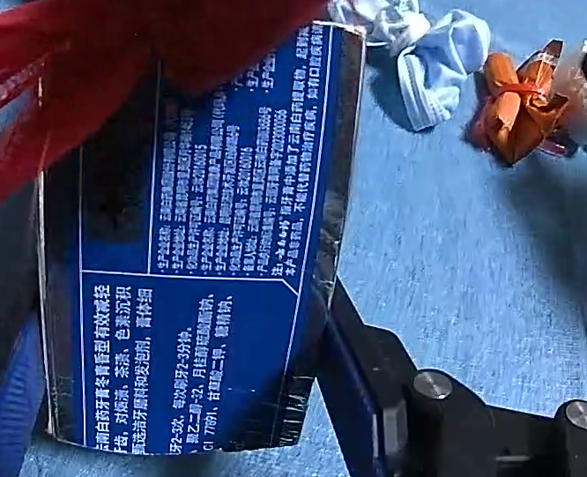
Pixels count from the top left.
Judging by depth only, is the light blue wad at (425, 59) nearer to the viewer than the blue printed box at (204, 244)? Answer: no
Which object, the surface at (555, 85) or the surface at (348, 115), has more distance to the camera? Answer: The surface at (555, 85), I'd say.
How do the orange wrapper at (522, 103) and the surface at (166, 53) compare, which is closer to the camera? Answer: The surface at (166, 53).
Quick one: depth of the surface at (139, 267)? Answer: Its depth is about 9.4 centimetres.
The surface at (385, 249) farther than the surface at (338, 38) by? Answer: Looks like 11.1 centimetres.
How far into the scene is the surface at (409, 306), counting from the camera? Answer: About 18.9 centimetres from the camera.
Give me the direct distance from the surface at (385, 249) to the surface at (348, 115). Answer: Approximately 11.1 centimetres.
